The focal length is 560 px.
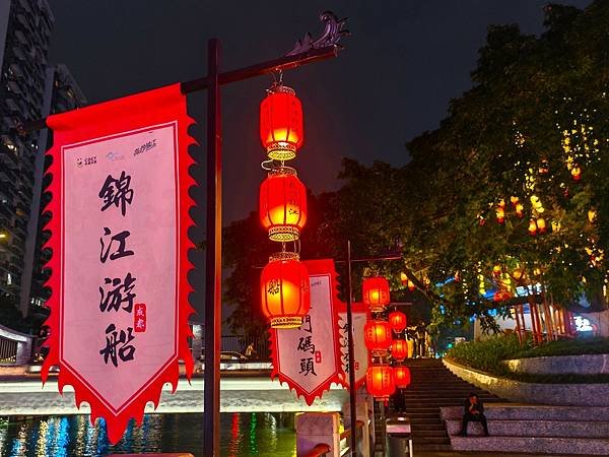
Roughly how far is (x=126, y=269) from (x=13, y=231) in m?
72.7

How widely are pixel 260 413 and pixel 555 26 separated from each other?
40859mm

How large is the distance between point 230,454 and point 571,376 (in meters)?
13.5

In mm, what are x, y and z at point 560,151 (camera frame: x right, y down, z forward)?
(5120, -1531, 11281)

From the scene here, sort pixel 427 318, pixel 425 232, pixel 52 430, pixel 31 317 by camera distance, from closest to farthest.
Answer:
1. pixel 425 232
2. pixel 52 430
3. pixel 427 318
4. pixel 31 317

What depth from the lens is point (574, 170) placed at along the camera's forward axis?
11484mm

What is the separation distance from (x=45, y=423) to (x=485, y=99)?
37.6 metres

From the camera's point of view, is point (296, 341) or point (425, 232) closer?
point (296, 341)

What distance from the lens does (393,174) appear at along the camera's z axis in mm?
19125

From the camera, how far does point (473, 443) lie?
15.9 metres

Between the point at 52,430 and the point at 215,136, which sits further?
the point at 52,430

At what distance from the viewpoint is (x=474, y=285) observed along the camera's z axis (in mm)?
16219

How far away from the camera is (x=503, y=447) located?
51.3 ft

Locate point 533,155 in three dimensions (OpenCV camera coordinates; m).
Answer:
(4.59, -1.45, 11.32)

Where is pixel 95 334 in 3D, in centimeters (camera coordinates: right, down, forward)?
(-143, 73, 387)

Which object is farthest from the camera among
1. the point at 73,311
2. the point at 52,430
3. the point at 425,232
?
the point at 52,430

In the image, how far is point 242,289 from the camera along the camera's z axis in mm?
30578

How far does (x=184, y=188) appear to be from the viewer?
12.7 ft

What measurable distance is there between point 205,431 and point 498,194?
32.7 ft

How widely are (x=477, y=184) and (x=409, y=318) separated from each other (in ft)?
63.3

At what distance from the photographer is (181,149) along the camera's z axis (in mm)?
3932

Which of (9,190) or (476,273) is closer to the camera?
(476,273)

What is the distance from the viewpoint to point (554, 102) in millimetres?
10977
